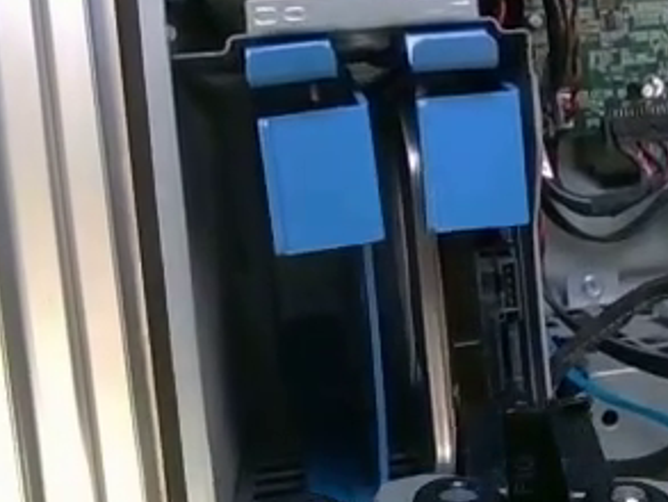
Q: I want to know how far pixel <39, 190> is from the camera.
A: 32.5 centimeters
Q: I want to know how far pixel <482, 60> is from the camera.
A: 16.8 centimeters
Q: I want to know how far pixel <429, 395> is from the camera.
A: 18.6 centimeters
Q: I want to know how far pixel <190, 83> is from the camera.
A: 16.9 centimeters
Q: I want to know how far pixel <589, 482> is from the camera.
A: 11.4 centimeters
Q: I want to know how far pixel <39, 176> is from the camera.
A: 32.4 centimeters
